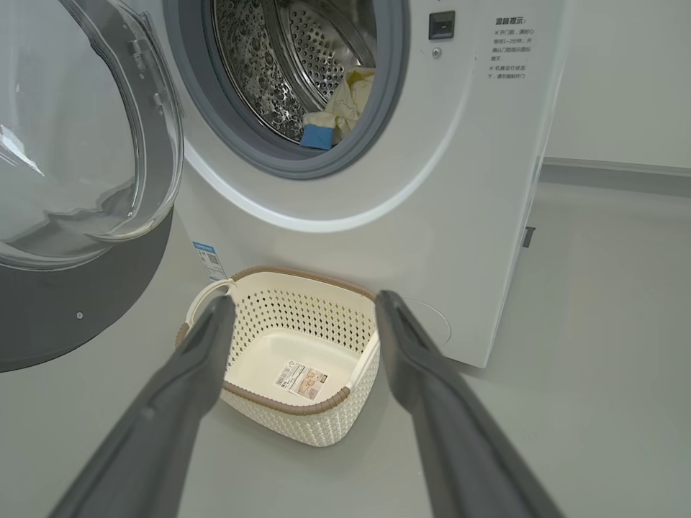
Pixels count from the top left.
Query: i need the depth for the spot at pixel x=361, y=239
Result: 0.481 m.
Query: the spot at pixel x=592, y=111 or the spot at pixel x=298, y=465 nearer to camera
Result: The spot at pixel x=298, y=465.
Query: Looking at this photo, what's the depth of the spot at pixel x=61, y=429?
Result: 0.530 m.
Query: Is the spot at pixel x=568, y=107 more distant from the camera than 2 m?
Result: No.
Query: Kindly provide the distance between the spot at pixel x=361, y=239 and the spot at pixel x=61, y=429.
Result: 0.584 m.
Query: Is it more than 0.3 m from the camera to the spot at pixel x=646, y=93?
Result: Yes.
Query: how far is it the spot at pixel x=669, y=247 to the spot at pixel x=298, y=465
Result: 0.800 m.
